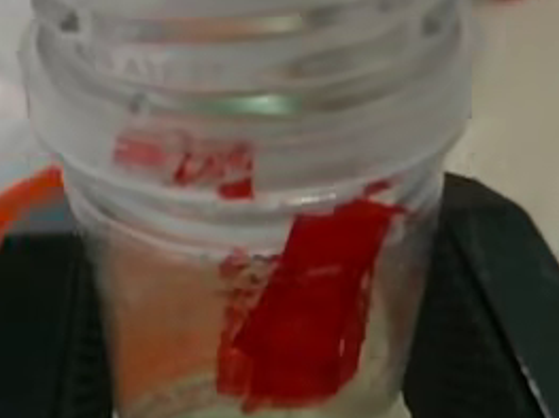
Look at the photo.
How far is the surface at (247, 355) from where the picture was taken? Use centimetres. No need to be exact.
~7 centimetres
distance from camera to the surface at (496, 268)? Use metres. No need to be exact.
~0.07 metres
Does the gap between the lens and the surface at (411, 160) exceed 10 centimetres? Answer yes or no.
no
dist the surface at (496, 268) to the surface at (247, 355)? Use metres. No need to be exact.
~0.02 metres
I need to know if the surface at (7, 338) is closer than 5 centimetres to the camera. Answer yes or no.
no
